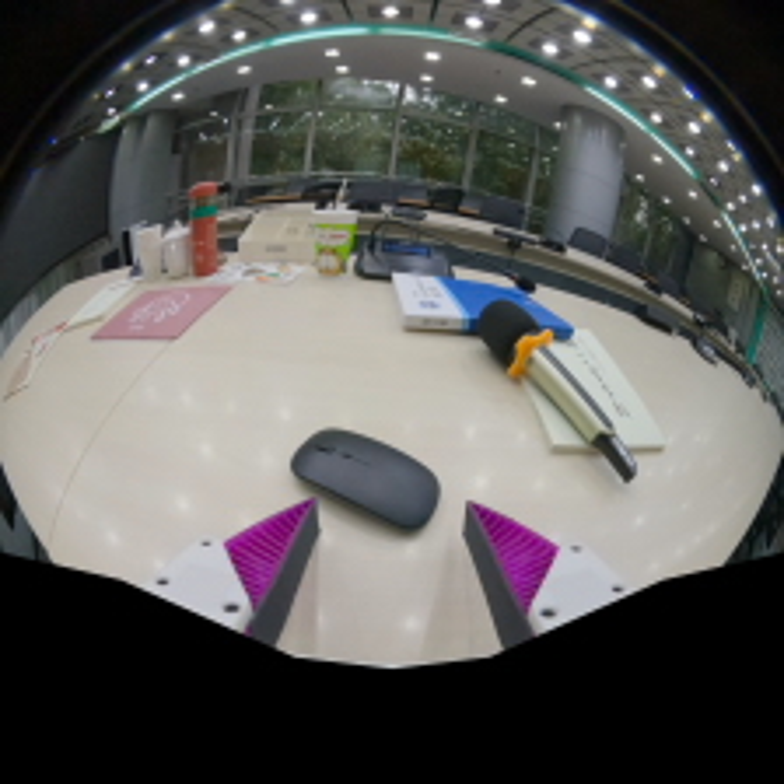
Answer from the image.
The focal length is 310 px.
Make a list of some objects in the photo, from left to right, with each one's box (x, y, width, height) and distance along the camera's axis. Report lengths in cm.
1. pink folder: [91, 287, 140, 53], 40.8 cm
2. white cup: [161, 228, 28, 52], 49.2 cm
3. red cylindrical bottle: [189, 182, 28, 94], 44.8 cm
4. beige box: [238, 206, 77, 60], 63.8 cm
5. black computer mouse: [290, 430, 151, 98], 20.8 cm
6. green and white carton: [312, 210, 45, 66], 49.8 cm
7. blue and white box: [392, 273, 182, 67], 44.6 cm
8. microphone with black foam: [476, 301, 161, 182], 34.1 cm
9. pale green notebook: [525, 329, 140, 123], 39.8 cm

